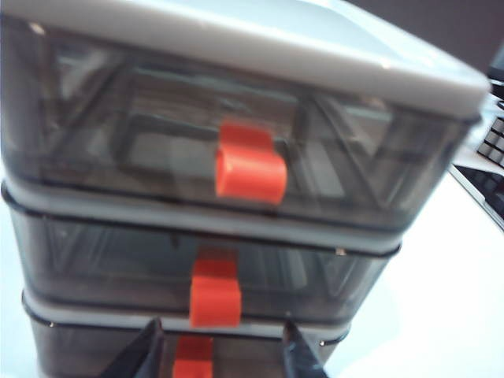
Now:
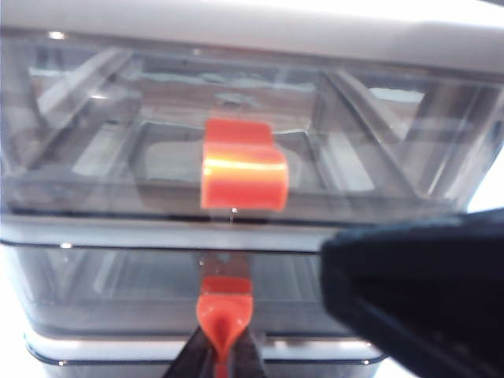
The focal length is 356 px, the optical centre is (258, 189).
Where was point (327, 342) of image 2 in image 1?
[303, 328]
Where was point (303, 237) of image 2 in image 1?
[297, 234]
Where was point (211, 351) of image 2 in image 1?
on the gripper
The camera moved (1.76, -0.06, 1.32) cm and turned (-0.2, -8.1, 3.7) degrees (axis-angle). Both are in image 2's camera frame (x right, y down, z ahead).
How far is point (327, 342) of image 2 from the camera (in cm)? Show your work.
Match in image 1: (303, 328)
Lens distortion: small
Corrected for the turn = (303, 328) rotated by (0.2, 8.1, -3.7) degrees = (365, 326)
Disparity in x = 365 - 327 = 38 px
Pixels from centre = 365 - 258 = 107 px
Depth = (focal length * move right - pixels from centre * move ahead) / disparity = (356 * 1.76 - 107 * 1.32) / 38 = (626.56 - 141.24) / 38 = 485.32 / 38 = 12.8 cm
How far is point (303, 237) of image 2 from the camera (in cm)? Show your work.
Match in image 1: (297, 234)
Lens distortion: small
Corrected for the turn = (297, 234) rotated by (0.2, 8.1, -3.7) degrees = (352, 230)
Disparity in x = 352 - 303 = 49 px
Pixels from centre = 352 - 258 = 94 px
Depth = (focal length * move right - pixels from centre * move ahead) / disparity = (356 * 1.76 - 94 * 1.32) / 49 = (626.56 - 124.08) / 49 = 502.48 / 49 = 10.3 cm
